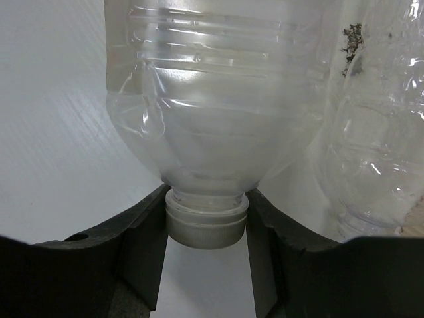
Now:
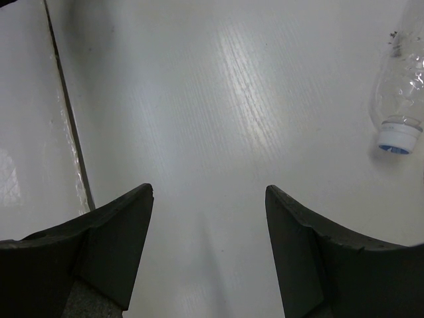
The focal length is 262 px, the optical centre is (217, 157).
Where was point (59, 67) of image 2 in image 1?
out of view
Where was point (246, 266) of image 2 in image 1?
out of view
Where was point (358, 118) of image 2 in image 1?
[301, 188]
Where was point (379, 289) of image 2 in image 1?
on the gripper
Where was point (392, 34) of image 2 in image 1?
[346, 31]
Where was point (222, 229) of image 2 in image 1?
out of view
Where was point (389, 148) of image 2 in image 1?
hidden
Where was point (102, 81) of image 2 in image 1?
out of view
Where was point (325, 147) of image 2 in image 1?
hidden
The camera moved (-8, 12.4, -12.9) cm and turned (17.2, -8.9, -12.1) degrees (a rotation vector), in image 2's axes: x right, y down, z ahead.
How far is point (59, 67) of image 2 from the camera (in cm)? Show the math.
In image 1: out of view, so can't triangulate
Depth by eye ≈ 34.6 cm
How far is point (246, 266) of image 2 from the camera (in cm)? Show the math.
In image 1: out of view, so can't triangulate
Depth by eye ≈ 28.0 cm
